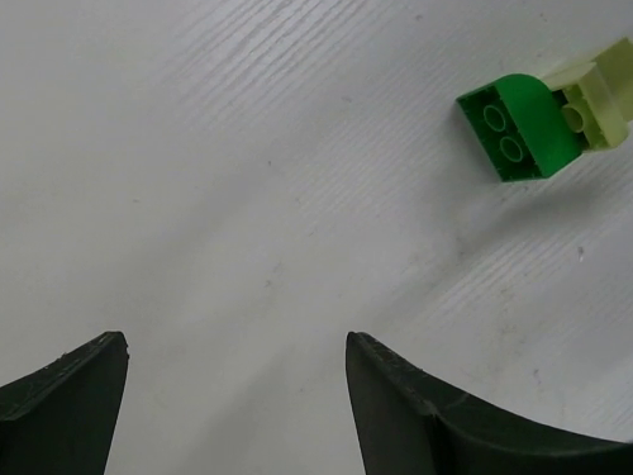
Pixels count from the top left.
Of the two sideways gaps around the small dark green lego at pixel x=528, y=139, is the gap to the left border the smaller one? no
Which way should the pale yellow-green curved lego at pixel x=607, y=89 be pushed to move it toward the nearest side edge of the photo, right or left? right
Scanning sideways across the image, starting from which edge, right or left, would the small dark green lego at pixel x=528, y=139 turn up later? left
